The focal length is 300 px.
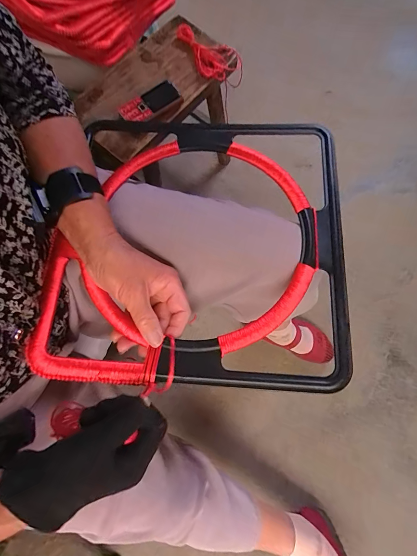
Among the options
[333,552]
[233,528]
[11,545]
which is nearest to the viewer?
[233,528]

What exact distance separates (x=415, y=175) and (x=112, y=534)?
123.6cm

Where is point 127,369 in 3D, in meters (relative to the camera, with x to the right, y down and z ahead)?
(-0.084, 0.095, 0.308)

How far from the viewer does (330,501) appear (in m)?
0.72

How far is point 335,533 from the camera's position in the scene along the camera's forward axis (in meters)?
0.67

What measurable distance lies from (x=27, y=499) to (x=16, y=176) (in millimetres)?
269

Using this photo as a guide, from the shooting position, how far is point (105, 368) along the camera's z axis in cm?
31.0

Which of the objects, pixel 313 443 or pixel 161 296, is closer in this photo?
pixel 161 296

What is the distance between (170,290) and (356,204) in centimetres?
85.5

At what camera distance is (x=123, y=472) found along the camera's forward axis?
255 millimetres

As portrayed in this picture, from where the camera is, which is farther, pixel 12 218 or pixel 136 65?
pixel 136 65

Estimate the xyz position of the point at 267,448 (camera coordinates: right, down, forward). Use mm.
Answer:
(151, 431, 757)

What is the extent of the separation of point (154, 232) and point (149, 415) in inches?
7.68

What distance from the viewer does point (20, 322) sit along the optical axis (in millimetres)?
291

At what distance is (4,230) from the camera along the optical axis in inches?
9.85

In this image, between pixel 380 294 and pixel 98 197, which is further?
pixel 380 294

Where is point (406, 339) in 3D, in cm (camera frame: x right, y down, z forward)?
(56.0, 17.5, 84.4)

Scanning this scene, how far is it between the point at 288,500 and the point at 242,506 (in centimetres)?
24.8

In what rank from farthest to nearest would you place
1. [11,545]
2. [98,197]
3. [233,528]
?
[11,545], [233,528], [98,197]

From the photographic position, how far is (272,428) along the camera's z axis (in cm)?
77.0

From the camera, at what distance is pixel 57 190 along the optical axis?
1.011 feet

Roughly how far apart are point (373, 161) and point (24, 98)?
1.06 meters

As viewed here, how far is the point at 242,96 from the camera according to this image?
1578 mm
